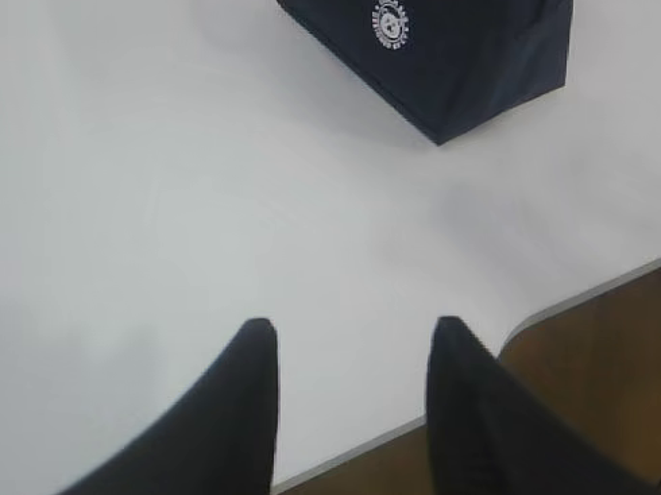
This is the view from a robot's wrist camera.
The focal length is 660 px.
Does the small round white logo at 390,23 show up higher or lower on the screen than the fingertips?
In the photo, the small round white logo at 390,23 appears higher than the fingertips.
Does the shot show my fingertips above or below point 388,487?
In the shot, the fingertips are above point 388,487.
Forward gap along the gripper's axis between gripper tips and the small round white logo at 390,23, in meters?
0.350 m forward.
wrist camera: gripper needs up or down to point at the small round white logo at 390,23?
It's up.
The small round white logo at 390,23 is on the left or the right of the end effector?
Right, that's it.
